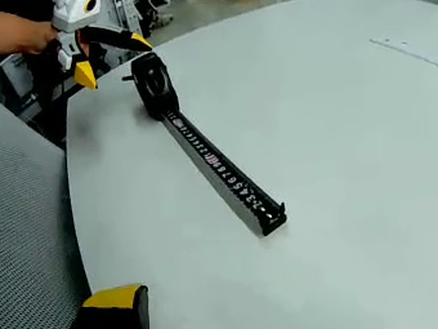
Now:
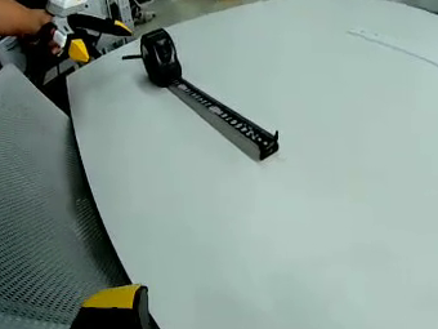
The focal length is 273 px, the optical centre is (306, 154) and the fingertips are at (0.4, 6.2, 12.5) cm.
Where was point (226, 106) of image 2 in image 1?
[224, 155]
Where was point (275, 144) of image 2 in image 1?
[281, 213]
